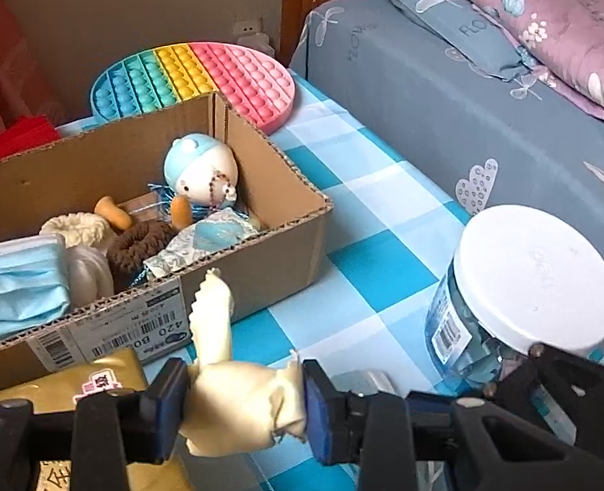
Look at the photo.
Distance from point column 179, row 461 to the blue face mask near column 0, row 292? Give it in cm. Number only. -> 11.0
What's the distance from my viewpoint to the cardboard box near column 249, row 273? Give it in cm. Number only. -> 24.3
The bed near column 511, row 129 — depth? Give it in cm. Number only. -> 67.7
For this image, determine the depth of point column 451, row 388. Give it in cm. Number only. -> 25.5
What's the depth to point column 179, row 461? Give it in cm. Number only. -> 16.0
